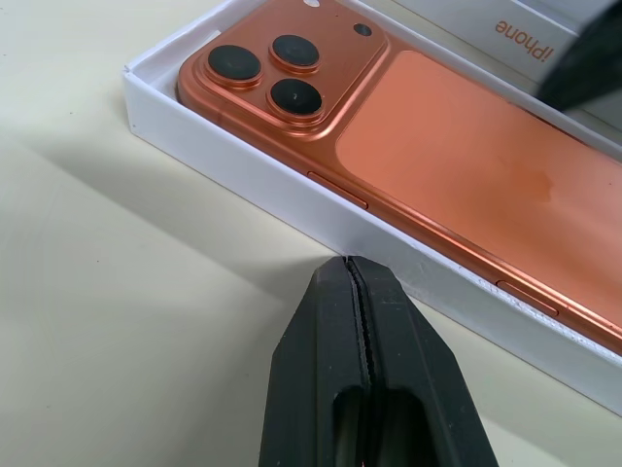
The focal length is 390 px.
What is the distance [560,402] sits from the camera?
0.10 metres

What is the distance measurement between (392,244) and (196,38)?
0.251 feet

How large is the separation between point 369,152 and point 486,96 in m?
0.06

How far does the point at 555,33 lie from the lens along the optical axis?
0.527ft

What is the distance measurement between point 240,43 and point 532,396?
0.12 meters

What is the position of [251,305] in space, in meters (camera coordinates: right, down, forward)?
(-0.015, 0.017, 0.091)

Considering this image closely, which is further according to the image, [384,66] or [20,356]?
[384,66]

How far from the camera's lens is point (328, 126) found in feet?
0.32

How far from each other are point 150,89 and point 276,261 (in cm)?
5.1

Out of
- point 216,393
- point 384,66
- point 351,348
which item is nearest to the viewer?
point 351,348

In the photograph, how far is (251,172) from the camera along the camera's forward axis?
9.5 cm

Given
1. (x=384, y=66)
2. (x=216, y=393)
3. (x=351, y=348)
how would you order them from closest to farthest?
(x=351, y=348) → (x=216, y=393) → (x=384, y=66)

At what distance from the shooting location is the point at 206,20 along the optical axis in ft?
0.34

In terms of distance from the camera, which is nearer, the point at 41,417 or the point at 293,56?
the point at 41,417

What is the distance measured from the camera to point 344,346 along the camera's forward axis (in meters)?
0.06

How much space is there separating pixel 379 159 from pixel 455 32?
4.59 inches

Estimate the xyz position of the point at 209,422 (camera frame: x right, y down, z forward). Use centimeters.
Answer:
(-2.1, 3.8, 7.7)

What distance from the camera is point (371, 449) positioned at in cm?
6.1

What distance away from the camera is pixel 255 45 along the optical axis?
0.10 metres

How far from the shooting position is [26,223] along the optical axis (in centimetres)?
8.7

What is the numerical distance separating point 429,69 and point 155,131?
0.289ft

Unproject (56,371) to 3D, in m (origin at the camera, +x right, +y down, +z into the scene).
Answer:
(-0.052, 0.027, 0.076)

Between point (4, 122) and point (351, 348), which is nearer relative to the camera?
point (351, 348)
